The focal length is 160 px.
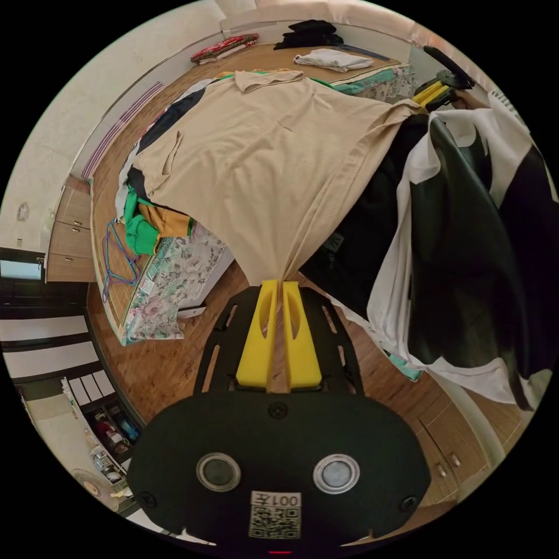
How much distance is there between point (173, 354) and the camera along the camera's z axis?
1.137 meters

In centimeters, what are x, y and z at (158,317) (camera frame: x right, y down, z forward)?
(-52.7, 14.3, 56.7)

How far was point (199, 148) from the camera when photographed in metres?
0.258

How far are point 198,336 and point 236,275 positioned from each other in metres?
0.548

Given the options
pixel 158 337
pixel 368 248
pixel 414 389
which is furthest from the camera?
pixel 414 389

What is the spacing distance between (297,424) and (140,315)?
693 millimetres

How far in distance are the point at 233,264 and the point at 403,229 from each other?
0.982 metres

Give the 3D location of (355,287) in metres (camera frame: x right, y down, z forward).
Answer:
(0.104, 0.007, 0.223)

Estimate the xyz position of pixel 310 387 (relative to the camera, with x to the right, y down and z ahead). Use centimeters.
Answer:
(1.2, 4.4, 6.1)

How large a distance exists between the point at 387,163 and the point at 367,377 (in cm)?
123.4

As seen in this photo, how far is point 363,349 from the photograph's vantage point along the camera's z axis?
38.03 inches

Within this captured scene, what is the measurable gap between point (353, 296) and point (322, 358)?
0.617 feet

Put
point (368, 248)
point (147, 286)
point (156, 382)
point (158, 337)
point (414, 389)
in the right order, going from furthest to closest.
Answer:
point (156, 382), point (414, 389), point (158, 337), point (147, 286), point (368, 248)

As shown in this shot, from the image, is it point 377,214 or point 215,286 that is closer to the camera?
point 377,214

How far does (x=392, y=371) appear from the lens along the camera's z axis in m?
0.934

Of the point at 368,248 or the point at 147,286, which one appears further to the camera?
the point at 147,286

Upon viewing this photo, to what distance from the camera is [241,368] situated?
6.5 cm

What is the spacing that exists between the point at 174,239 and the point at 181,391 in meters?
1.482

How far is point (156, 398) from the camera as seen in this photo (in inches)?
47.35

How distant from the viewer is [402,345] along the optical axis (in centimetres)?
19.3

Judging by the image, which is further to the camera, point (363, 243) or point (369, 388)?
point (369, 388)

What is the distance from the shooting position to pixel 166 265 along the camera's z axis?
0.442 metres

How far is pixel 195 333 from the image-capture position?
1.084 m
